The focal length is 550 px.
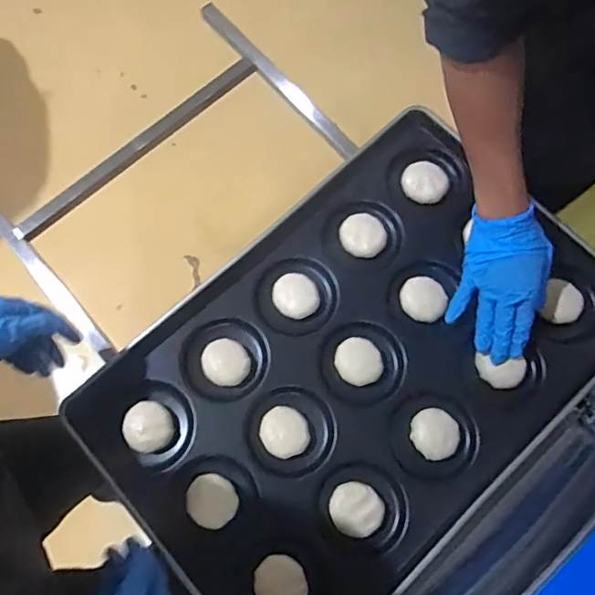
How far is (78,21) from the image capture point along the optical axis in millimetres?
1617

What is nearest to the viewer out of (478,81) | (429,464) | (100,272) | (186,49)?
(478,81)

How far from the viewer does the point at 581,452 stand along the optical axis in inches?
28.13

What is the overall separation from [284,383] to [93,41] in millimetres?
1401

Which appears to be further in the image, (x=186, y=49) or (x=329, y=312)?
(x=186, y=49)

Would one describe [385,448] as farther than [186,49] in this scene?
No

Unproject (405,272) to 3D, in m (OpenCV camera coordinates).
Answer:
(0.135, -0.031, 0.682)

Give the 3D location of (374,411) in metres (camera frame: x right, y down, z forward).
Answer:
(0.090, 0.132, 0.635)

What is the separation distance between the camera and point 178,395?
65.6 centimetres

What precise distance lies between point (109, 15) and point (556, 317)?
1.548 meters

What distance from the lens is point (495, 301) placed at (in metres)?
0.615

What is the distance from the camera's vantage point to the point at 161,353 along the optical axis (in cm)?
66.6

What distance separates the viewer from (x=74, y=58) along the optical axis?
63.34 inches

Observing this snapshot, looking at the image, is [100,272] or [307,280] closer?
[307,280]

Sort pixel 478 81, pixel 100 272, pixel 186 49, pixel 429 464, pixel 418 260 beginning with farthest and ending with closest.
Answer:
pixel 186 49 → pixel 100 272 → pixel 418 260 → pixel 429 464 → pixel 478 81

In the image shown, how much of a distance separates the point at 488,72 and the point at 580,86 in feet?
0.618

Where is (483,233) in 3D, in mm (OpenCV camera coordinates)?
(200, -69, 590)

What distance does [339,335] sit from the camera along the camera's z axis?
0.666 metres

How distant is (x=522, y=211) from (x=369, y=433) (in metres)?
0.295

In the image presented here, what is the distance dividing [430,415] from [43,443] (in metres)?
0.488

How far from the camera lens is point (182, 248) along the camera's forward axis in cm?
141.0

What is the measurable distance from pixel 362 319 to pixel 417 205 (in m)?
0.171

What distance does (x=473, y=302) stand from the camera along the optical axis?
0.640 meters
